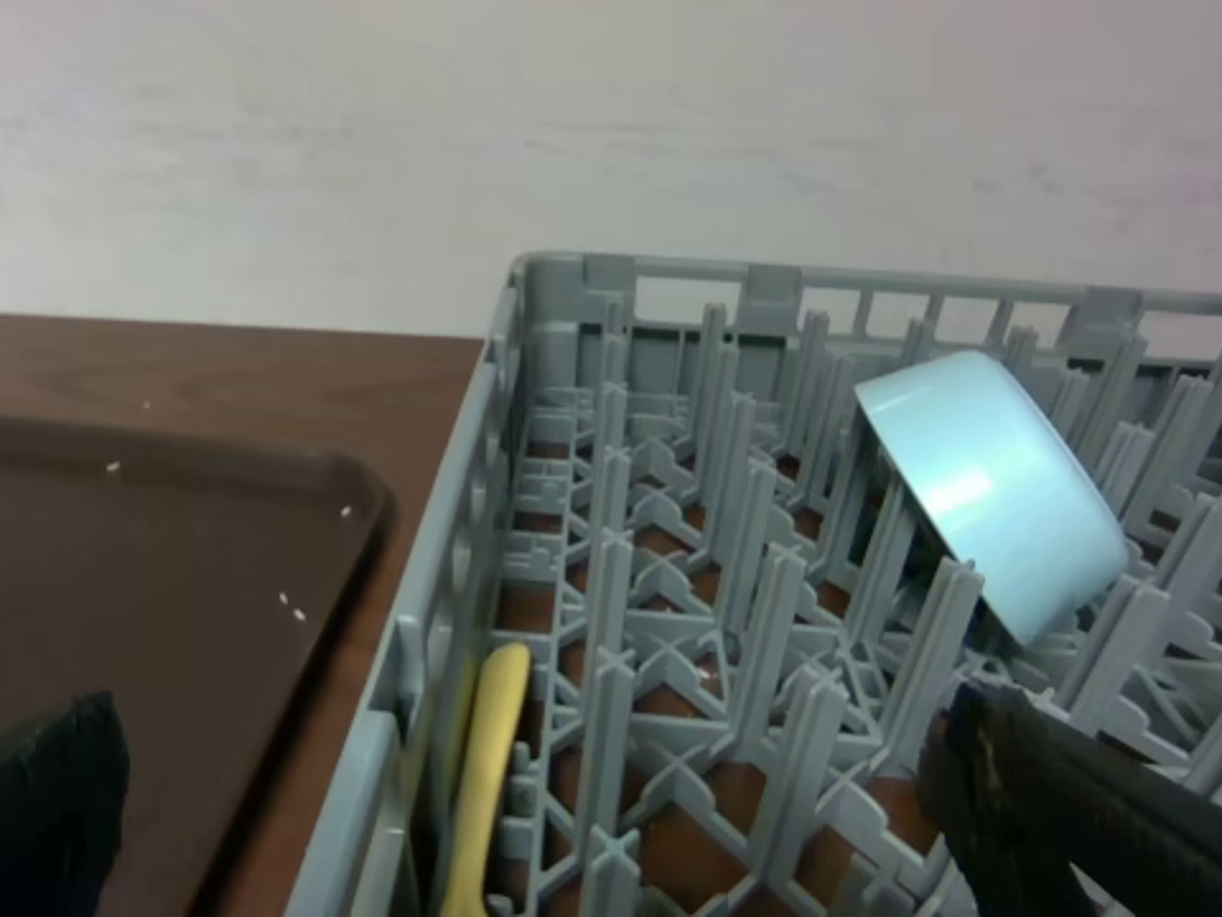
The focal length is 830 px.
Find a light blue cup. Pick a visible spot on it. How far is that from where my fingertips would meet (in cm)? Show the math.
Where the fingertips would meet: pixel (514, 758), depth ≈ 9.5 cm
Light blue cup: pixel (983, 485), depth ≈ 27.9 cm
Ahead = object depth − fingertip depth = 27.9 − 9.5 = 18.4 cm
Right of the fingertips ≈ 15.9 cm
Down from the fingertips ≈ -2.4 cm
Total distance = √(ahead² + right² + down²) = √(18.4² + 15.9² + (-2.4)²) = 24.4 cm
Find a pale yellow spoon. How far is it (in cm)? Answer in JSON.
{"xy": [492, 750], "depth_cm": 26.5}
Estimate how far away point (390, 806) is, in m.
0.193
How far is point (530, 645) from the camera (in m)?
0.324
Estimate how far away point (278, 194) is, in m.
0.575
